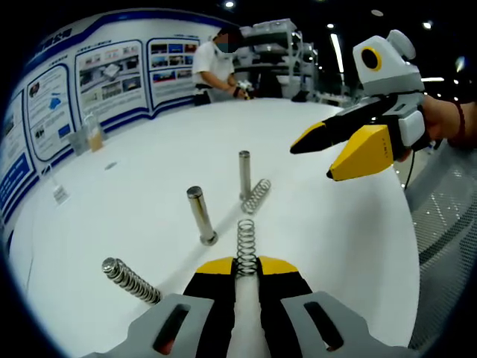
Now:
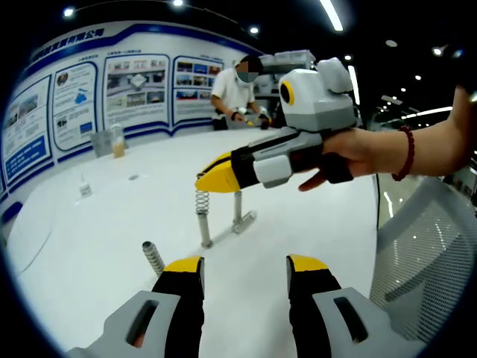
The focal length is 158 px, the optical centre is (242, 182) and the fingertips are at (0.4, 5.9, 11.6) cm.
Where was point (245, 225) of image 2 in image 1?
[257, 200]
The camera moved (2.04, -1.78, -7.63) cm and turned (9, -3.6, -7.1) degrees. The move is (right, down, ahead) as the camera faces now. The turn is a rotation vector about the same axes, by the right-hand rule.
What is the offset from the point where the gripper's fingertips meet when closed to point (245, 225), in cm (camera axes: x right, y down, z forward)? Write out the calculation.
Same point in image 1: (257, 200)
Lens distortion: small
With the camera's turn undone = (257, 200) rotated by (-9, 3.6, 7.1) degrees = (264, 228)
Parallax in x = 264 - 245 = 19 px
Pixels from centre = 264 - 242 = 22 px
Depth = (focal length * move right - pixels from centre * move ahead) / parallax = (158 * 2.04 - 22 * (-7.63)) / 19 = (322.32 - (-167.86)) / 19 = 490.18 / 19 = 25.8 cm
Right of the camera = (x - centre x) * depth / focal length = (245 - 242) * 25.8 / 158 = 0.5 cm
Down from the camera = (y - centre y) * depth / focal length = (225 - 182) * 25.8 / 158 = 7.0 cm
Offset = (right, down, depth) - fingertips = (0.5, 7.0, 25.8) - (0.4, 5.9, 11.6) = (0.1, 1.1, 14.2) cm
If I closed now, would that point be between the fingertips? no
